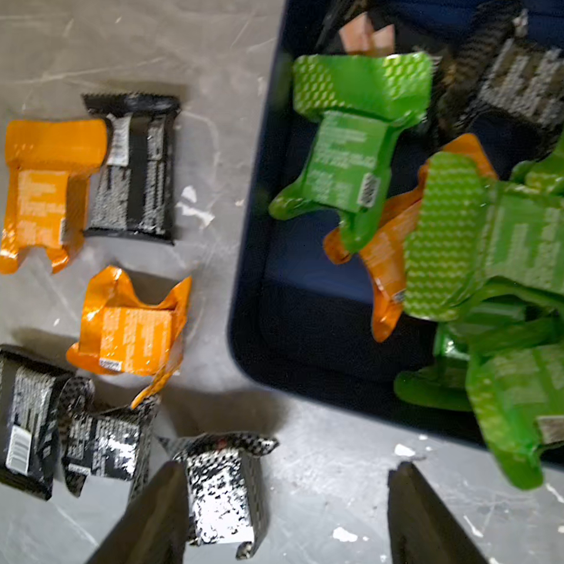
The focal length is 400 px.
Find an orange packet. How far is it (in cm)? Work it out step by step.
Position in the image: (130, 339)
Edges: (79, 331), (182, 346)
Apparent span = √((182 − 79)² + (346 − 331)²) = 104 px
Real span ≈ 6.0 cm
Distance = focal length × real span ÷ apparent span = 400 × 6.0 ÷ 104 = 23.1 cm
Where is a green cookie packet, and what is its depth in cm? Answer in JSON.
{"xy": [365, 97], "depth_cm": 19.0}
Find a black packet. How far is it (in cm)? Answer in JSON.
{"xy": [130, 187], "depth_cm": 21.9}
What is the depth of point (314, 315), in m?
0.215
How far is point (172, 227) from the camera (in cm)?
23.3
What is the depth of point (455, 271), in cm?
17.4
